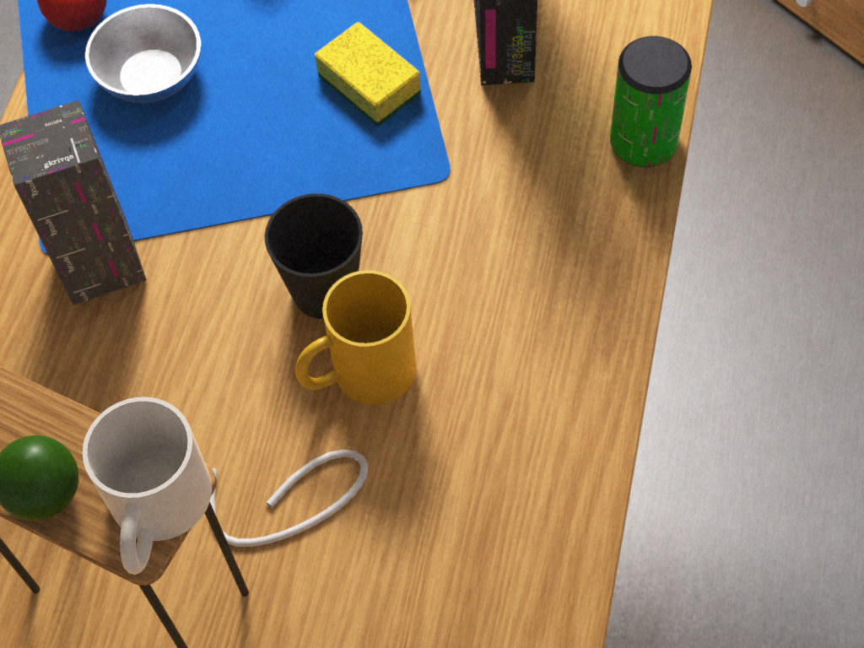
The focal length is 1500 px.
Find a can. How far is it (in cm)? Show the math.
Pixel: (650, 100)
Edges: (615, 95), (684, 107)
Size in the image = sqrt((684 - 615)^2 + (107 - 95)^2) = 70 px
True size ≈ 6.4 cm
Distance from the camera = focal length * true size / size in the image = 1500 * 6.4 / 70 = 137.1 cm
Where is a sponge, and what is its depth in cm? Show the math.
Pixel: (368, 73)
Edges: (330, 41), (405, 105)
Size in the image = sqrt((405 - 330)^2 + (105 - 41)^2) = 99 px
True size ≈ 9.8 cm
Distance from the camera = focal length * true size / size in the image = 1500 * 9.8 / 99 = 148.5 cm
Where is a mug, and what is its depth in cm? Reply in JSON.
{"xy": [365, 321], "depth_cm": 134.2}
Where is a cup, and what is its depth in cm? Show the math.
Pixel: (314, 246)
Edges: (279, 273), (362, 229)
Size in the image = sqrt((362 - 279)^2 + (273 - 229)^2) = 94 px
True size ≈ 8.5 cm
Distance from the camera = focal length * true size / size in the image = 1500 * 8.5 / 94 = 135.6 cm
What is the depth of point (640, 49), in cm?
136.2
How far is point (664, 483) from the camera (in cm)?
217.3
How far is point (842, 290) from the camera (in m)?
2.317
